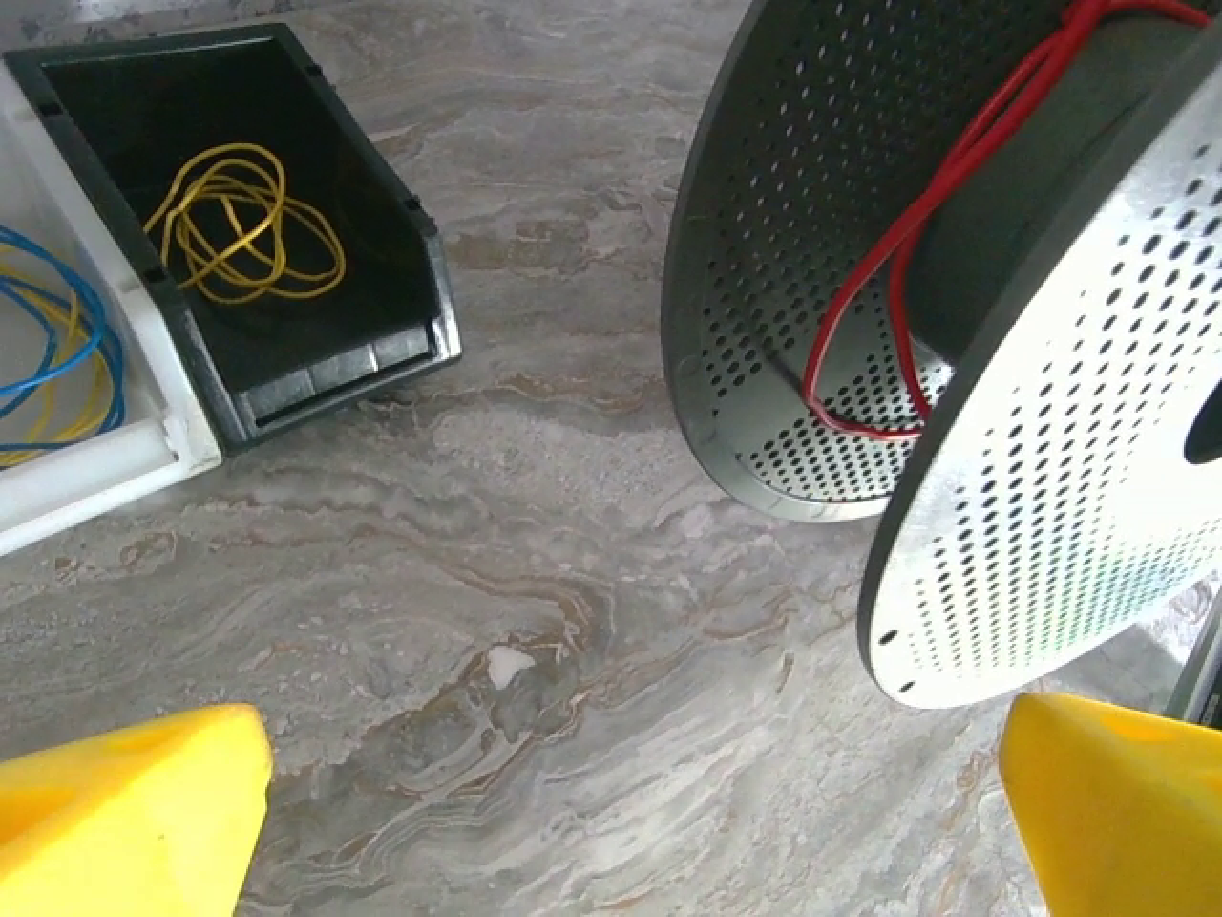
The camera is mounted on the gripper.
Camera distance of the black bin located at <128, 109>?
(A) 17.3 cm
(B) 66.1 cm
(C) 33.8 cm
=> C
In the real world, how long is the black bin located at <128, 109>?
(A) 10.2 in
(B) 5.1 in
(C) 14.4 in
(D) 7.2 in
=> D
